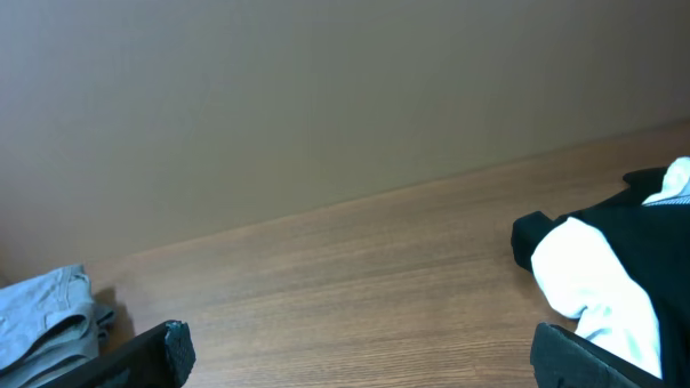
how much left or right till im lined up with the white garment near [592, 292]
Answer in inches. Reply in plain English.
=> Laterally, the white garment near [592, 292] lies away from the gripper tips by 6.9 in right.
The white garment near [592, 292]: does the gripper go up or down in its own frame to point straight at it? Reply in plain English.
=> To aim directly at the white garment near [592, 292], the end effector must shift, in its own frame, down.
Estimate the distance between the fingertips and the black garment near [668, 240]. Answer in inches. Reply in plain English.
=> The distance separating the black garment near [668, 240] from the fingertips is 13.8 in.
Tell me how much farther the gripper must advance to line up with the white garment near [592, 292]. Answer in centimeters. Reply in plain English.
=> Only counting the approach direction, the white garment near [592, 292] is forward of the fingertip plane by 15.9 cm.
